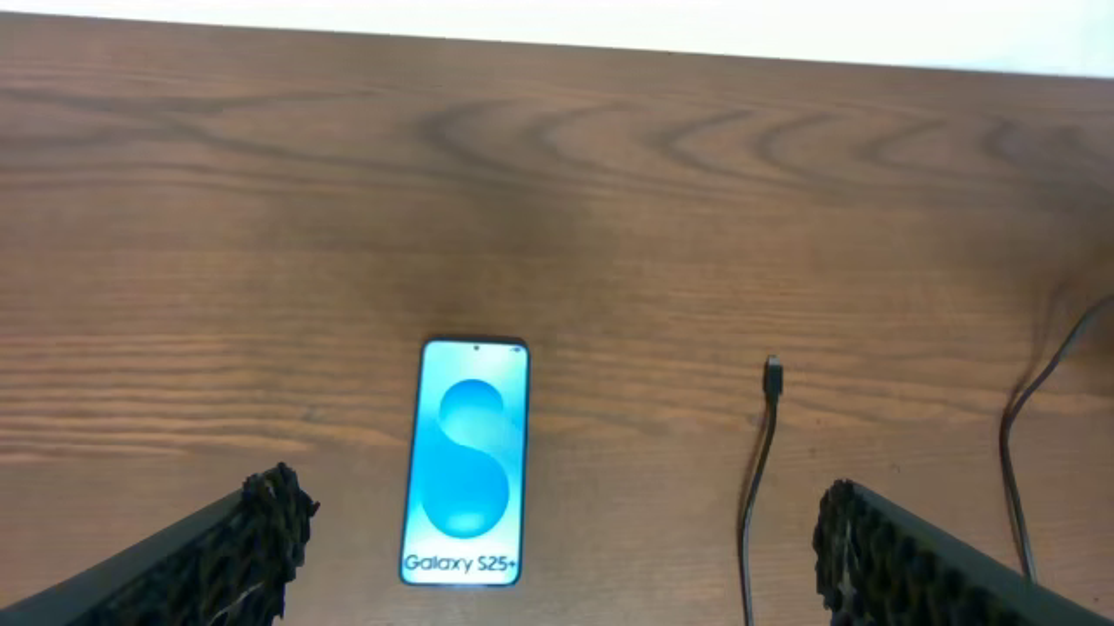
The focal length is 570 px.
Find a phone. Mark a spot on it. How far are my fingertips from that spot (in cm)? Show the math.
Where the fingertips would meet: at (555, 513), depth ≈ 9.5 cm
Phone: at (462, 527), depth ≈ 35.5 cm
Forward = object depth − fingertip depth = 35.5 − 9.5 = 26.0 cm
Right of the fingertips ≈ -6.2 cm
Down from the fingertips ≈ 10.1 cm
Distance = √(forward² + right² + down²) = √(26.0² + (-6.2)² + 10.1²) = 28.6 cm
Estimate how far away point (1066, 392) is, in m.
0.458
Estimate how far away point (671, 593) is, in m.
0.367
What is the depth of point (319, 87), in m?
0.457
